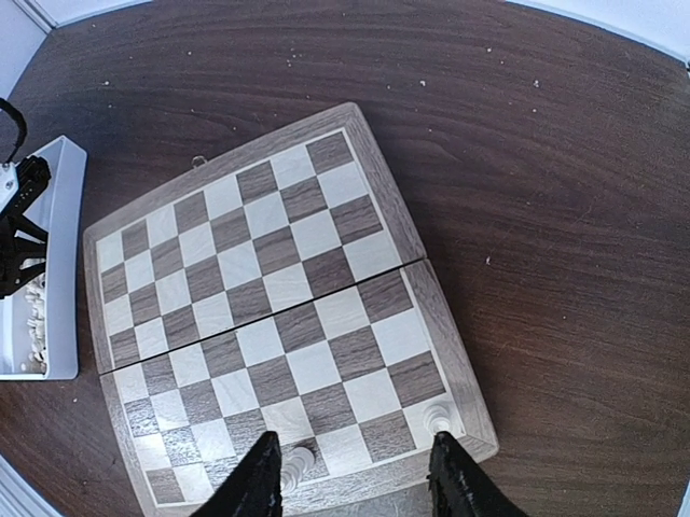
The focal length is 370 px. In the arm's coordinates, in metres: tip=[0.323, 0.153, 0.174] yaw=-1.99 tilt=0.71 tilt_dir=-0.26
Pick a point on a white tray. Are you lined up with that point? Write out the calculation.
White tray: at (54, 210)
Going straight down, the gripper lands at: (386, 399)
Gap right in the picture ≈ -0.329 m
Gap up in the picture ≈ 0.158 m
Picture right, in the arm's axes = (cos(yaw), sin(yaw)) = (cos(-1.99), sin(-1.99)) = (-0.407, -0.913)
Picture up, in the arm's axes = (-sin(yaw), cos(yaw)) = (0.913, -0.407)
Move = gap right × picture right + gap up × picture up = -0.329 × (-0.407, -0.913) + 0.158 × (0.913, -0.407) = (0.278, 0.236) m
Target = tip + move = (0.323, 0.153) + (0.278, 0.236) = (0.601, 0.389) m
Length of the move = √(0.278² + 0.236²) = 0.365 m
Lined up (within 0.02 m)? 0.365 ≥ 0.02, so no
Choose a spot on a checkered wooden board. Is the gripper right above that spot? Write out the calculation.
Checkered wooden board: at (298, 374)
Going straight down, the gripper lands at: (386, 399)
Gap right in the picture ≈ -0.059 m
Gap up in the picture ≈ 0.017 m
Picture right, in the arm's axes = (cos(yaw), sin(yaw)) = (cos(-1.99), sin(-1.99)) = (-0.407, -0.913)
Picture up, in the arm's axes = (-sin(yaw), cos(yaw)) = (0.913, -0.407)
Move = gap right × picture right + gap up × picture up = -0.059 × (-0.407, -0.913) + 0.017 × (0.913, -0.407) = (0.040, 0.047) m
Target = tip + move = (0.323, 0.153) + (0.040, 0.047) = (0.363, 0.200) m
Length of the move = √(0.040² + 0.047²) = 0.062 m
Lined up (within 0.02 m)? 0.062 ≥ 0.02, so no
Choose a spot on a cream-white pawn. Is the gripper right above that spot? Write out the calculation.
Cream-white pawn: at (298, 463)
Going straight down, the gripper lands at: (386, 399)
Gap right in the picture ≈ -0.055 m
Gap up in the picture ≈ -0.040 m
Picture right, in the arm's axes = (cos(yaw), sin(yaw)) = (cos(-1.99), sin(-1.99)) = (-0.407, -0.913)
Picture up, in the arm's axes = (-sin(yaw), cos(yaw)) = (0.913, -0.407)
Move = gap right × picture right + gap up × picture up = -0.055 × (-0.407, -0.913) + (-0.040) × (0.913, -0.407) = (-0.014, 0.066) m
Target = tip + move = (0.323, 0.153) + (-0.014, 0.066) = (0.309, 0.219) m
Length of the move = √((-0.014)² + 0.066²) = 0.067 m
Lined up (within 0.02 m)? 0.067 ≥ 0.02, so no
